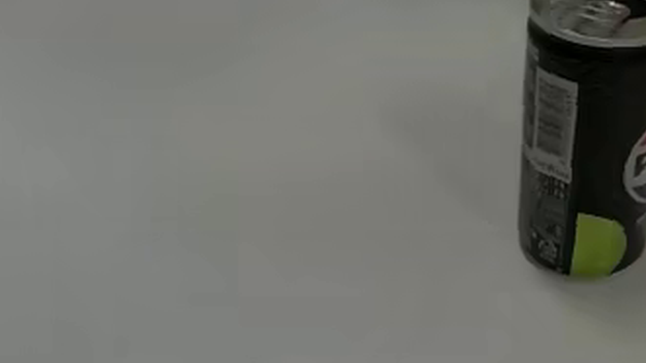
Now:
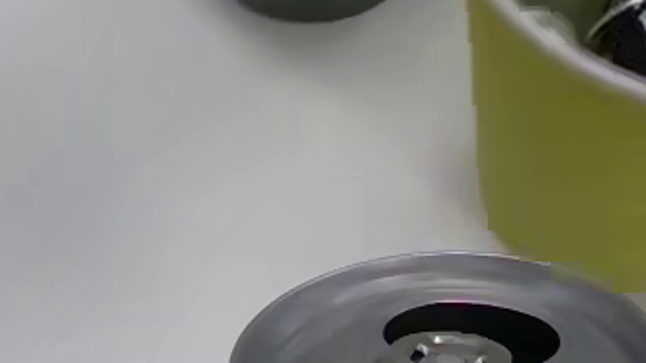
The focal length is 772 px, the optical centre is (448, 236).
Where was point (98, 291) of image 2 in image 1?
[219, 89]
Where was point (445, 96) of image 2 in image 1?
hidden
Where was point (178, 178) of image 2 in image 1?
[327, 31]
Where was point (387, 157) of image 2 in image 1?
hidden
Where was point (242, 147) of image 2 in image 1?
[399, 18]
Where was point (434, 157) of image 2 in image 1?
hidden
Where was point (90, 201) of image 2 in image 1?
[233, 36]
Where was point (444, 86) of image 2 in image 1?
out of view
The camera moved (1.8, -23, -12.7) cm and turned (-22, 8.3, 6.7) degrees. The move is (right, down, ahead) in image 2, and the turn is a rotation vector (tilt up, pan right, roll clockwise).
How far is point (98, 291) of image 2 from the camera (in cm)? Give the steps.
Match in image 1: (219, 89)
Lens distortion: small
Corrected for the turn = (219, 89) rotated by (22, -8.3, -6.7) degrees = (-1, -239)
Shift in y = -239 - 291 = -530 px
Pixels from centre = -239 - 236 = -475 px
Depth = (focal length · move down - pixels from centre · move ahead) / shift = (772 · (-23) - (-475) · (-12.7)) / (-530) = (-17756 - 6032.5) / (-530) = -23788.5 / (-530) = 44.9 cm
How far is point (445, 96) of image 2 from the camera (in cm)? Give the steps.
Match in image 1: hidden, so can't triangulate
Depth by eye ≈ 52.6 cm
